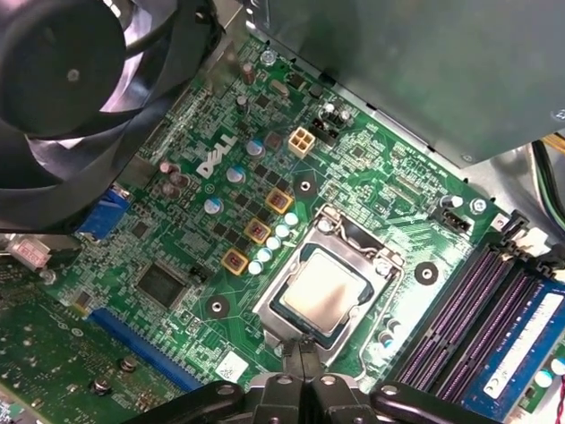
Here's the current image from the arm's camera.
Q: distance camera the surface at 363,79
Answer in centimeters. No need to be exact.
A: 18 cm.
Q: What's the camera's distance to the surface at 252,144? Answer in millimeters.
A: 176 mm.
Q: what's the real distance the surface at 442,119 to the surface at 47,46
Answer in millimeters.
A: 153 mm.
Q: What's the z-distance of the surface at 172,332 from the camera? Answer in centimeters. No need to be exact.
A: 18 cm.
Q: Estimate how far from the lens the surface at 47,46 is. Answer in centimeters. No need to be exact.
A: 8 cm.
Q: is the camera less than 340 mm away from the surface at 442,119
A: Yes.
